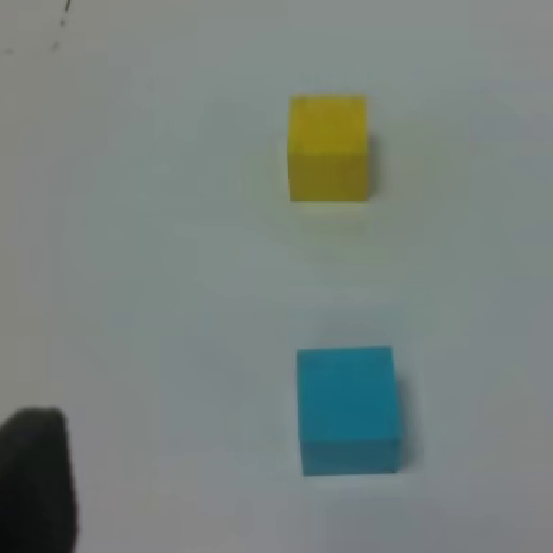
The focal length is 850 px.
What is the separation between the fingertips and the yellow cube near column 327, row 128?
a) 0.32 meters
b) 0.58 meters
Answer:
a) 0.32 meters
Are the gripper fingertips closer than 0.5 meters to the sky-blue block near column 349, row 414?
a) Yes
b) No
Answer:
a) Yes
